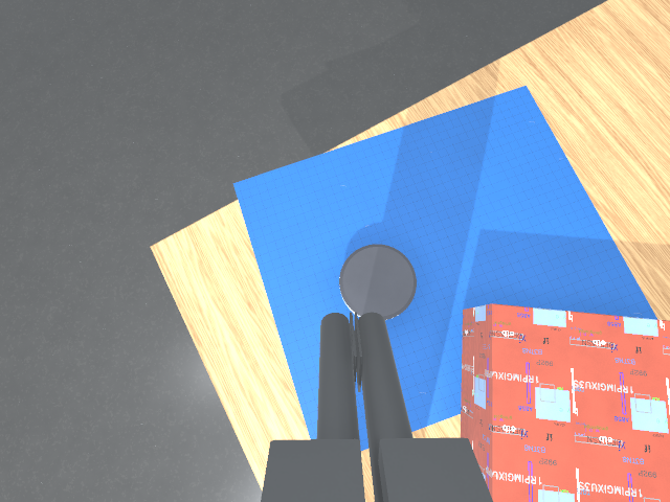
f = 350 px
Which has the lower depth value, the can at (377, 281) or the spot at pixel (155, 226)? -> Looks like the can at (377, 281).
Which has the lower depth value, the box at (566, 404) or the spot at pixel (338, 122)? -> Looks like the box at (566, 404).
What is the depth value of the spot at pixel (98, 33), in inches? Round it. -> Roughly 51 inches.
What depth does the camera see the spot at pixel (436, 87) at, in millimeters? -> The spot at pixel (436, 87) sits about 1186 millimeters away.
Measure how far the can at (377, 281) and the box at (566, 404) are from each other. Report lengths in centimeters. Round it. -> It's about 20 centimeters.
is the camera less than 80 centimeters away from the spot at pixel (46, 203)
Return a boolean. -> false
